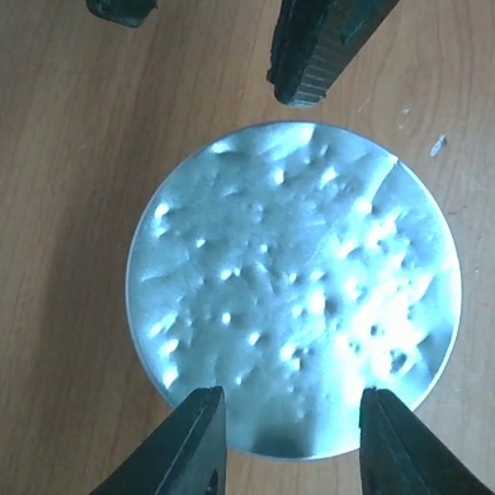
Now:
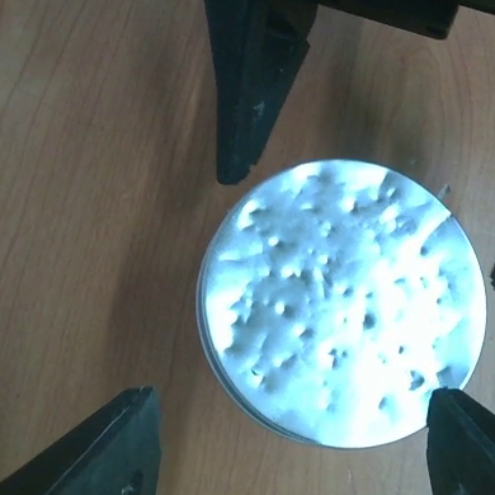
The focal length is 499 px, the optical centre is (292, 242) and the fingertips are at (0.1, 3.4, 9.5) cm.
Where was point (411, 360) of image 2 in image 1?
[387, 339]
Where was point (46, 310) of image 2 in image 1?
out of view
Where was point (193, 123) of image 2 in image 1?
[160, 65]
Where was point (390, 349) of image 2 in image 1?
[361, 333]
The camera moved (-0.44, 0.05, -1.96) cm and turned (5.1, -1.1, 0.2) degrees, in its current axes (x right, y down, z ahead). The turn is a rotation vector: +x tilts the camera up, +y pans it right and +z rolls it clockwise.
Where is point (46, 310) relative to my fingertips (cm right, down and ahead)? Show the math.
Match in image 1: out of view, so can't triangulate
Depth ≈ 19.5 cm
Right of the camera = (x - centre x) × depth / focal length = (46 - 292) × 19.5 / 499 = -9.6 cm
Down from the camera = (y - centre y) × depth / focal length = (310 - 242) × 19.5 / 499 = 2.7 cm
Offset = (right, down, depth) - fingertips = (-9.6, 2.7, 19.5) - (0.1, 3.4, 9.5) = (-9.7, -0.7, 10.0) cm
Between the fingers? no
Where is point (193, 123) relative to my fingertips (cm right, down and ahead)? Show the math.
Match in image 1: (160, 65)
Lens distortion: small
With the camera's turn undone = (160, 65) rotated by (-5.1, 1.1, -0.2) degrees = (173, 115)
Disparity in x = 173 - 193 = -20 px
Pixels from centre = 173 - 292 = -119 px
Depth = (focal length × move right - pixels from centre × move ahead) / disparity = (499 × (-0.44) - (-119) × (-1.96)) / (-20) = (-219.56 - 233.24) / (-20) = -452.8 / (-20) = 22.6 cm
Right of the camera = (x - centre x) × depth / focal length = (193 - 292) × 22.6 / 499 = -4.5 cm
Down from the camera = (y - centre y) × depth / focal length = (123 - 242) × 22.6 / 499 = -5.4 cm
Offset = (right, down, depth) - fingertips = (-4.5, -5.4, 22.6) - (0.1, 3.4, 9.5) = (-4.6, -8.8, 13.1) cm
Between the fingers? no
